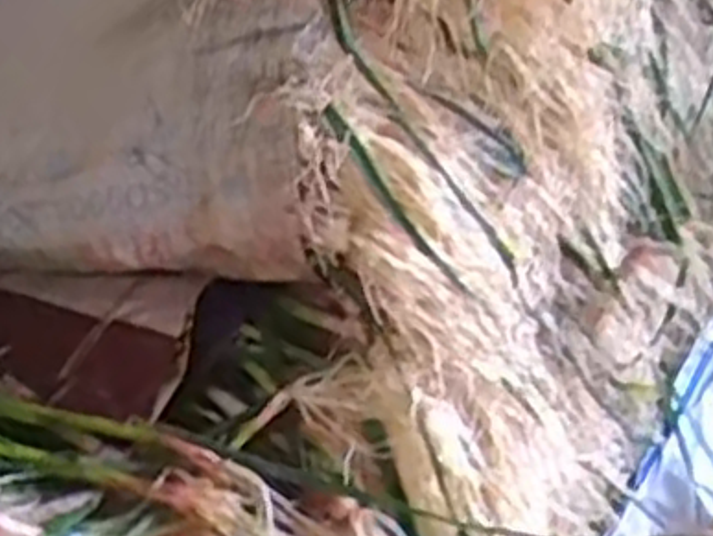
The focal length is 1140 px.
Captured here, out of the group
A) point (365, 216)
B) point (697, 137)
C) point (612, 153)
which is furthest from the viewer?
point (697, 137)

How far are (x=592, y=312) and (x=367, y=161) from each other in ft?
0.80

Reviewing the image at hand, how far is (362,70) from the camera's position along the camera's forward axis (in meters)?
0.65

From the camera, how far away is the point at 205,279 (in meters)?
0.70

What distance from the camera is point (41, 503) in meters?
0.58

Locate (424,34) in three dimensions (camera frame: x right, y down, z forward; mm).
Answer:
(41, -140, 689)

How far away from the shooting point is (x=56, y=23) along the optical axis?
28.56 inches

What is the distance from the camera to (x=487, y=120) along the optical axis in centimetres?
71.2

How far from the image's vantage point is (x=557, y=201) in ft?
2.52

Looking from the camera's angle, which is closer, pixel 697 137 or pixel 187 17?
pixel 187 17

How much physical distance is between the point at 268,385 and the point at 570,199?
252 mm

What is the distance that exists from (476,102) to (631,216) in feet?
0.69

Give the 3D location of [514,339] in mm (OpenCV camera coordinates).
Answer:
(97, 44, 695)

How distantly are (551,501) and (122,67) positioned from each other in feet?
1.21

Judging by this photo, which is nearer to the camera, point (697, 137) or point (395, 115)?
point (395, 115)

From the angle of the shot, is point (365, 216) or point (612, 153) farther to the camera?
point (612, 153)

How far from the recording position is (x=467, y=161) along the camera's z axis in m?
0.69

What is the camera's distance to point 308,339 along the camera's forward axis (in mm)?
691

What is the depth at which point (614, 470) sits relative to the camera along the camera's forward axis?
785 mm

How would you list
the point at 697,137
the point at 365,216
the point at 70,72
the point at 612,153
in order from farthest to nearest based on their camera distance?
the point at 697,137 > the point at 612,153 > the point at 70,72 > the point at 365,216

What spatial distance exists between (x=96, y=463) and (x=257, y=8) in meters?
0.28

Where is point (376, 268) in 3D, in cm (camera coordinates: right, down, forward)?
(1.1, 0.0, 62.1)

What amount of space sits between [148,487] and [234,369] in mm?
117
